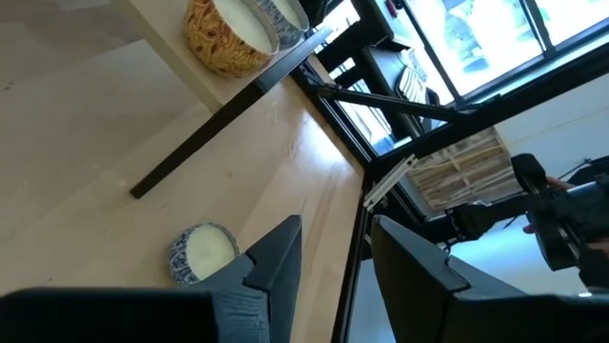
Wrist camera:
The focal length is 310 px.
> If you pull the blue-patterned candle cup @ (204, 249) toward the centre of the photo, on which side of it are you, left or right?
right
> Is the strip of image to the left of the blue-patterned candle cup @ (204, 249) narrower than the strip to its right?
yes
